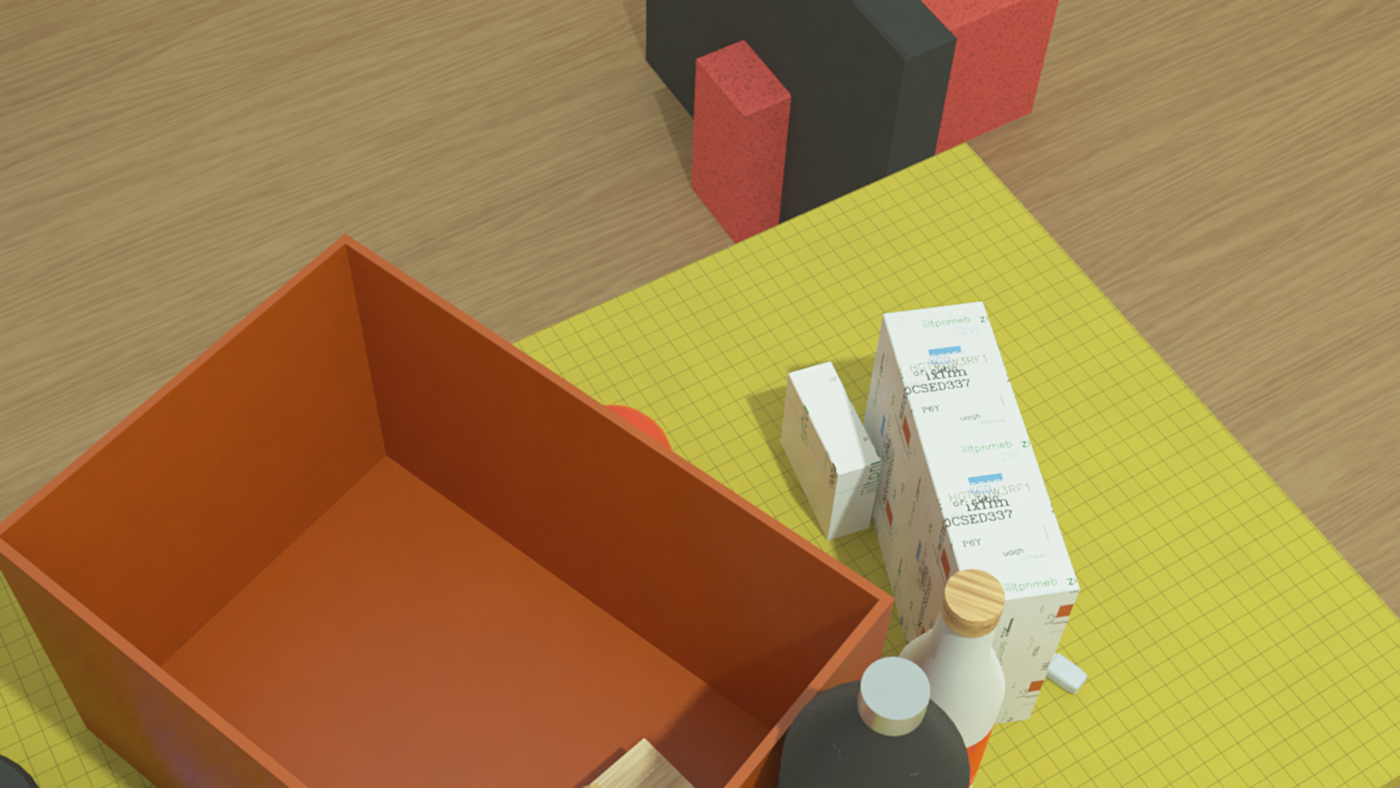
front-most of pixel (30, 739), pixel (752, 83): Pixel (30, 739)
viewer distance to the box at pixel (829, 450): 1157 mm
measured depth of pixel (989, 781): 1117 mm
